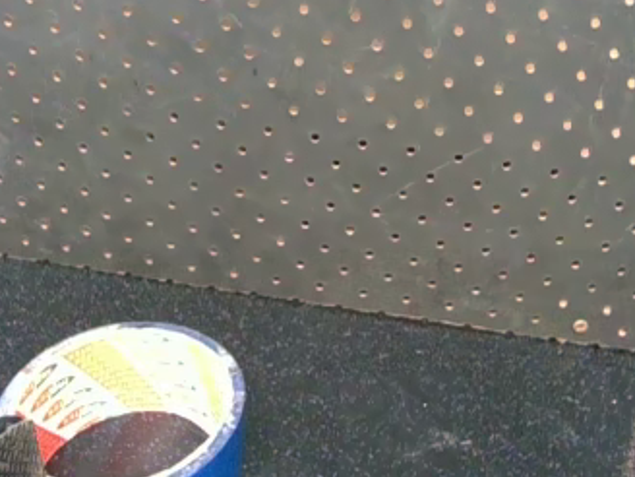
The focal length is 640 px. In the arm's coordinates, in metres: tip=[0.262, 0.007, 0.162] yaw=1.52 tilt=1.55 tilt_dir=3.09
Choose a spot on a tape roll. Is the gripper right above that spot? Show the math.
Tape roll: at (124, 423)
Where the gripper would land: below the picture
Gap right in the picture ≈ -0.081 m
Gap up in the picture ≈ 0.135 m
Picture right, in the arm's axes = (cos(yaw), sin(yaw)) = (cos(1.52), sin(1.52)) = (0.051, 0.999)
Picture up, in the arm's axes = (-sin(yaw), cos(yaw)) = (-0.999, 0.051)
Move = gap right × picture right + gap up × picture up = -0.081 × (0.051, 0.999) + 0.135 × (-0.999, 0.051) = (-0.139, -0.074) m
New position = tip + move = (0.262, 0.007) + (-0.139, -0.074) = (0.123, -0.067) m
Distance to move = √((-0.139)² + (-0.074)²) = 0.157 m
Lined up (within 0.02 m)? 0.157 ≥ 0.02, so no
